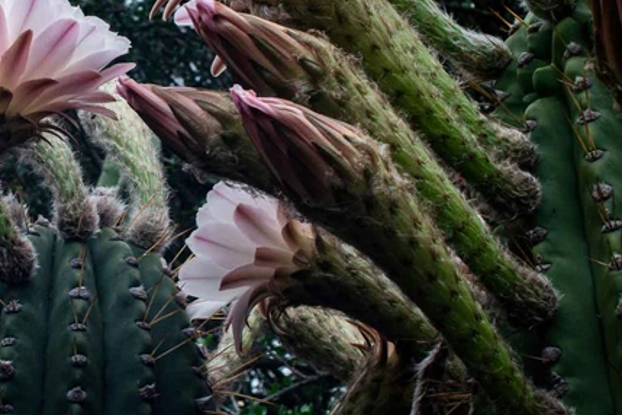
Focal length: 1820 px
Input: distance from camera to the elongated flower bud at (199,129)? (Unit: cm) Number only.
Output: 92.5
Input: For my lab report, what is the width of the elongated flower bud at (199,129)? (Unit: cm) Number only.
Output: 3.9
